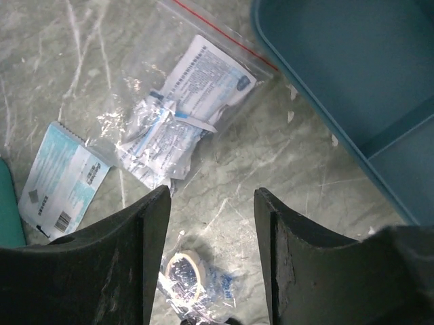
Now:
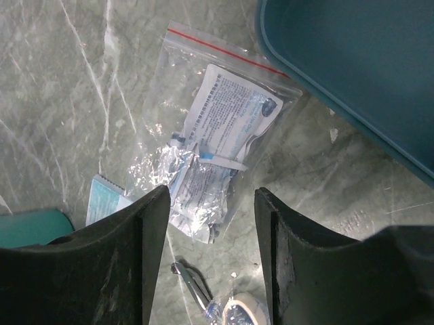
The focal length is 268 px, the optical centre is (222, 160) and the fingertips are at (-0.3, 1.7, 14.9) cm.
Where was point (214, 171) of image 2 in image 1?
[187, 129]
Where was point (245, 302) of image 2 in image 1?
[190, 256]
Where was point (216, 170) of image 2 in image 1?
[189, 129]
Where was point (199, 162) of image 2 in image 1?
[173, 120]
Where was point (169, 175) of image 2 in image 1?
[140, 128]
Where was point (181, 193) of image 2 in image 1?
[150, 146]
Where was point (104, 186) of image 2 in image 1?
[62, 134]
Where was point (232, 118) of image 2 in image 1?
[211, 86]
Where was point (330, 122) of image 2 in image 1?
[290, 105]
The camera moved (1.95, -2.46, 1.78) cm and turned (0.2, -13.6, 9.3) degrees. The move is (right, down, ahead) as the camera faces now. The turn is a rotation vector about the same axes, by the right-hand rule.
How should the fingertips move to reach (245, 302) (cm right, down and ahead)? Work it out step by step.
Match in image 1: (190, 256)
Lens distortion: small
Without the rotation = (190, 256) rotated by (-0.2, 13.6, -9.3) degrees = (270, 256)
Shift in y = 256 - 302 = -46 px
Pixels from centre = 256 - 160 = 96 px
Depth = (focal length · move down - pixels from centre · move ahead) / shift = (268 · (-2.46) - 96 · 1.78) / (-46) = (-659.28 - 170.88) / (-46) = -830.16 / (-46) = 18.0 cm
Right of the camera ≈ 1.6 cm
Down from the camera ≈ 9.7 cm
From the fingertips = (right, down, depth) - fingertips = (1.6, 9.7, 18.0) - (-0.3, 1.7, 14.9) = (1.9, 8.0, 3.1) cm
Would closing now pinch that exact spot? no
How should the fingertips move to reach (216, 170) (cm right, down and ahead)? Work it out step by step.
Match in image 1: (189, 129)
Lens distortion: small
Without the rotation = (189, 129) rotated by (-0.2, 13.6, -9.3) degrees = (248, 131)
Shift in y = 131 - 170 = -39 px
Pixels from centre = 131 - 160 = -29 px
Depth = (focal length · move down - pixels from centre · move ahead) / shift = (268 · (-2.46) - (-29) · 1.78) / (-39) = (-659.28 - (-51.62)) / (-39) = -607.66 / (-39) = 15.6 cm
Right of the camera = (x - centre x) · depth / focal length = (216 - 222) · 15.6 / 268 = -0.3 cm
Down from the camera = (y - centre y) · depth / focal length = (170 - 160) · 15.6 / 268 = 0.6 cm
From the fingertips = (right, down, depth) - fingertips = (-0.3, 0.6, 15.6) - (-0.3, 1.7, 14.9) = (0.0, -1.1, 0.7) cm
Would closing now pinch that exact spot? maybe
